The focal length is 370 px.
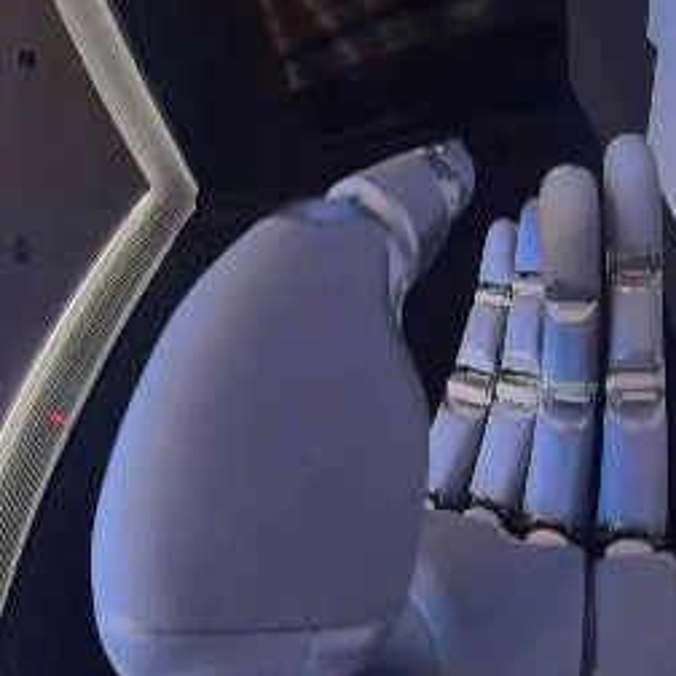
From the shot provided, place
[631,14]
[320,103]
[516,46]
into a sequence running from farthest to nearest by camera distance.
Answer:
[320,103], [516,46], [631,14]

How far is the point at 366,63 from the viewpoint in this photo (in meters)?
1.09

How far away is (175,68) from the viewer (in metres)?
1.31

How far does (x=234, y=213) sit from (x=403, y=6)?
2.970 ft

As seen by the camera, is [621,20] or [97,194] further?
[97,194]

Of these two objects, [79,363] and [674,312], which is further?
[79,363]

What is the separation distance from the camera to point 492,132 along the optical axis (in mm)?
991

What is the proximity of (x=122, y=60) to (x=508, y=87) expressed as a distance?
1515 mm

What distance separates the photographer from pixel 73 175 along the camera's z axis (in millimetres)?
1165

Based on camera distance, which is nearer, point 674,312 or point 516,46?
point 674,312

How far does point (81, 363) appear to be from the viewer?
1305 millimetres

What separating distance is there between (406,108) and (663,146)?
1.05 m

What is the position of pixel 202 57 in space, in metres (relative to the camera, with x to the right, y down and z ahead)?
(-0.581, -0.888, 1.244)

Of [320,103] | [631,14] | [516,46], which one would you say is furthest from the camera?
[320,103]

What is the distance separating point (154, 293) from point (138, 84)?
0.72 m

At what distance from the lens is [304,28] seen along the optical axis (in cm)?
107.9

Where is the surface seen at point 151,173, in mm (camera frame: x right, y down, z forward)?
(-829, -551, 1408)

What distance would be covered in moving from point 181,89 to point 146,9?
0.33m

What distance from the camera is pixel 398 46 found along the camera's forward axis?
1.02m

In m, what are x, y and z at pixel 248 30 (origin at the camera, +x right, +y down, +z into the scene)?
(-0.367, -0.904, 1.140)

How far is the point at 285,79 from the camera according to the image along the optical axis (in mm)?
1228

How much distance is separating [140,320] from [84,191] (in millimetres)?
480

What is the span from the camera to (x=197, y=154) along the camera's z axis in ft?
5.18
